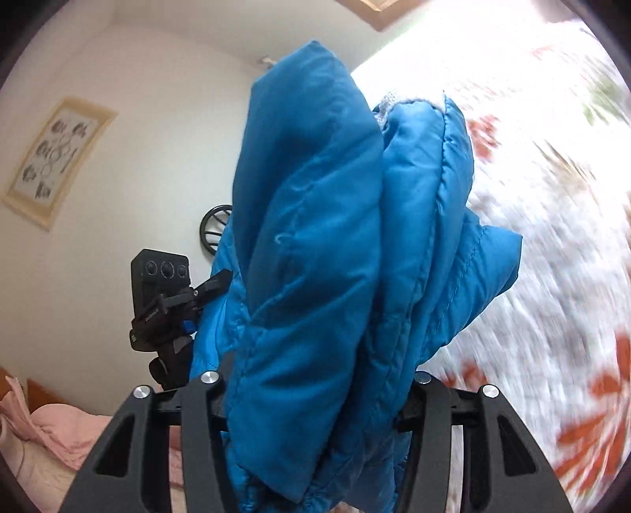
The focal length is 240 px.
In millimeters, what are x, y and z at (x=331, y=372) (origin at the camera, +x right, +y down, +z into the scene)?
(4, 29, 65)

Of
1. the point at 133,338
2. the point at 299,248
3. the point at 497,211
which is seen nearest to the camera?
the point at 299,248

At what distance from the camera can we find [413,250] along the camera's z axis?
70 mm

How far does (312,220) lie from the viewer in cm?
6.3

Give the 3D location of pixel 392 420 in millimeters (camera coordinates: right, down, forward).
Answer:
(28, 55, 72)

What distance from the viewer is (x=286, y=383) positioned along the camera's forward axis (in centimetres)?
6.4

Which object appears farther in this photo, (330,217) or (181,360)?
(181,360)

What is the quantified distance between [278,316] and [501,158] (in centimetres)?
27.2

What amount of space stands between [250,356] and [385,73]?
2.773 ft

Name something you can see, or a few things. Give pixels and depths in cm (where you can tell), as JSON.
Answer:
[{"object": "jacket", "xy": [335, 237], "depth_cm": 6.3}, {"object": "quilt", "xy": [552, 237]}]

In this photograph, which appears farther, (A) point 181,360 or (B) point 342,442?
(A) point 181,360

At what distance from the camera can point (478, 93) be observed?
0.739 ft

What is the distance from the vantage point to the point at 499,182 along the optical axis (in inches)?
7.02

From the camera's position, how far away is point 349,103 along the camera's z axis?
6.4cm

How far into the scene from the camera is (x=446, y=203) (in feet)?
0.243

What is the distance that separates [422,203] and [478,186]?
198mm

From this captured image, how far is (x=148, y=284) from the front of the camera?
0.234 meters

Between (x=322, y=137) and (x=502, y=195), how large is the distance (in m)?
0.210
